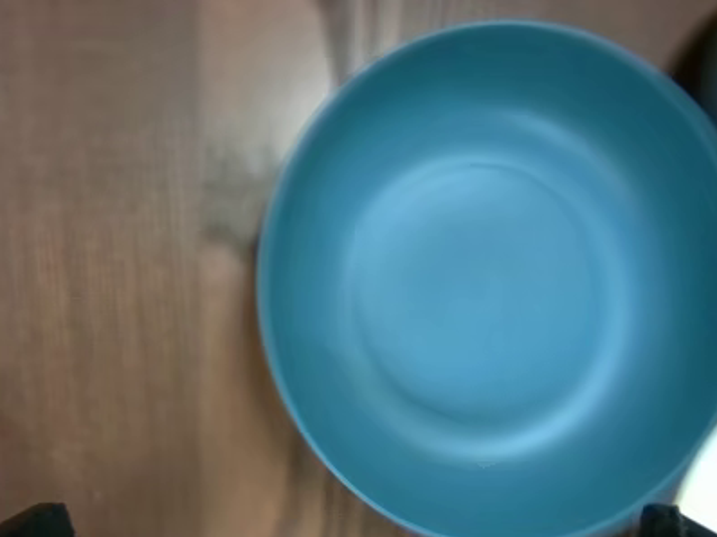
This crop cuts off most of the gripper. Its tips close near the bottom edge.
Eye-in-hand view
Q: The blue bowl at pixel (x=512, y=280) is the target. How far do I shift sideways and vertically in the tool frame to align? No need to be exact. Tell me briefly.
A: It's 72 mm to the right and 27 mm down.
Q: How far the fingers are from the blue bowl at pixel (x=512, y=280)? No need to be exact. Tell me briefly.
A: About 196 mm.
